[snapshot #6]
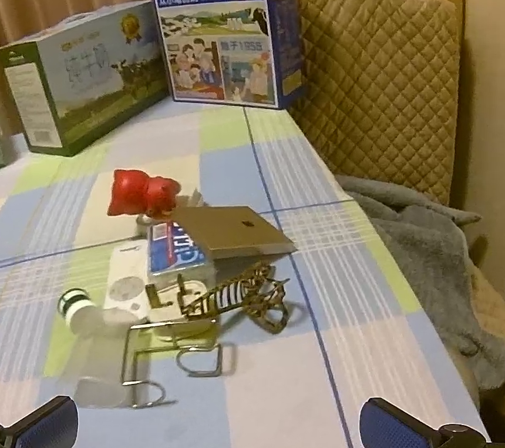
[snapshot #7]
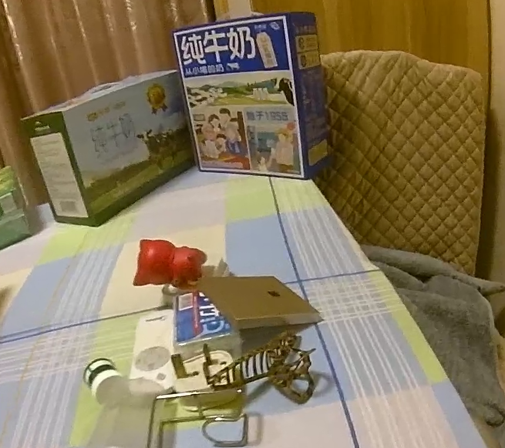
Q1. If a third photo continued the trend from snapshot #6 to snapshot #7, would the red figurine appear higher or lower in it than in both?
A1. lower

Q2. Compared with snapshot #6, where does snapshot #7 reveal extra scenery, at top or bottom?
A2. top

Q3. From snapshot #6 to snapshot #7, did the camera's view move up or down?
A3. up

